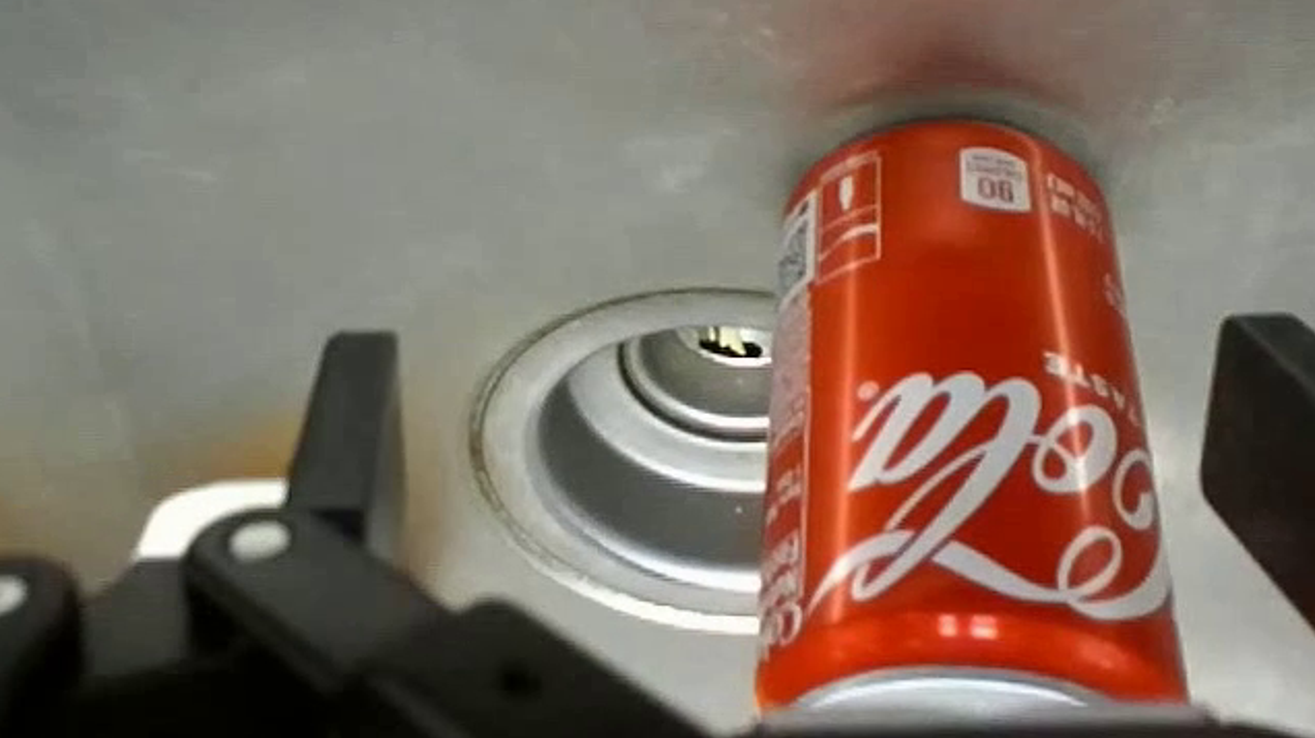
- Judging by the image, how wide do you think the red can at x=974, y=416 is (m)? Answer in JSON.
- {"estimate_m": 0.054}
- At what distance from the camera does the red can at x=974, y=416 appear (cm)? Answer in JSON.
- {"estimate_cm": 20.9}
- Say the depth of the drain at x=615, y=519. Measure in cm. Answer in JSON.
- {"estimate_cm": 37.0}
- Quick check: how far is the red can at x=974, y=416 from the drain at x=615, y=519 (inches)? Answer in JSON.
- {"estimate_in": 6.8}
